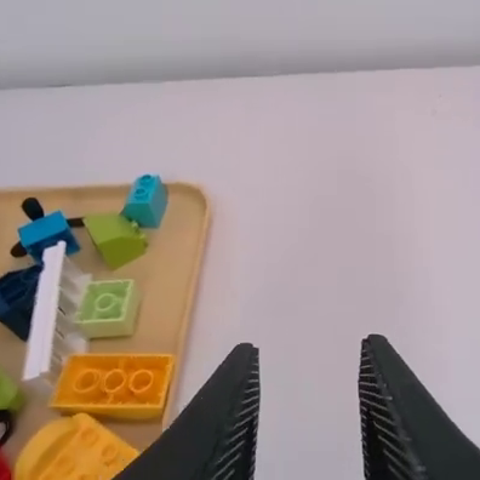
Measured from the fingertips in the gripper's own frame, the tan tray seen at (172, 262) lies 10.3 cm to the left, 13.1 cm down and 22.7 cm forward.
